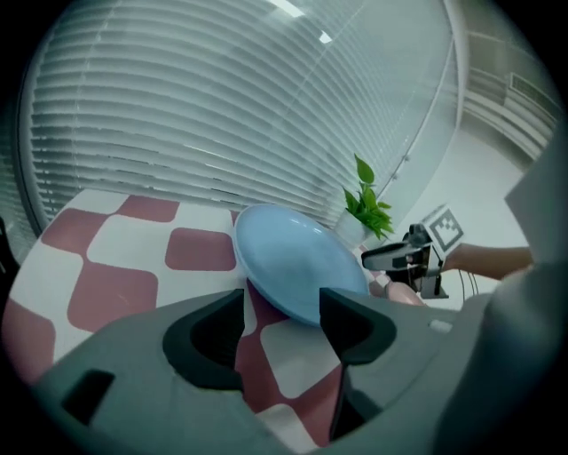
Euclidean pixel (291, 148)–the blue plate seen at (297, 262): 23 centimetres.
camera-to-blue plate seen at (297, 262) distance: 22 centimetres.
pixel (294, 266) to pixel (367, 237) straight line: 23 centimetres.
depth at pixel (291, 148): 27 centimetres.
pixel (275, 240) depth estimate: 24 centimetres.
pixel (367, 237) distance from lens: 31 centimetres.
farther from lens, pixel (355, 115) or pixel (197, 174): Pixel (355, 115).
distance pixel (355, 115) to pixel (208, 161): 37 centimetres.
